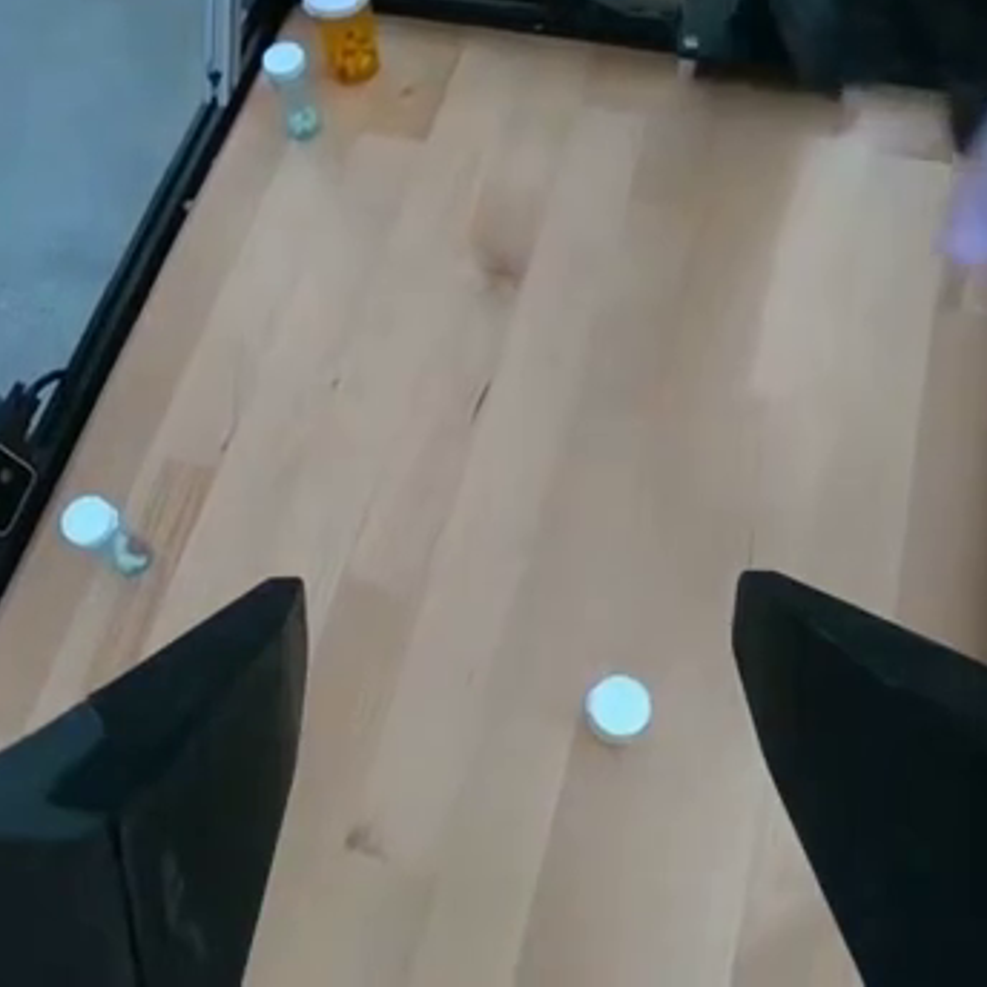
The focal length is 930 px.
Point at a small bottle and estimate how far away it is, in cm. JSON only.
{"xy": [285, 58], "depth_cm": 59.5}
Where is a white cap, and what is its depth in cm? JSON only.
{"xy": [615, 698], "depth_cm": 40.7}
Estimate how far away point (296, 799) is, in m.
0.47
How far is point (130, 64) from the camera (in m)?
1.79
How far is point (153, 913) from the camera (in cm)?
6.4
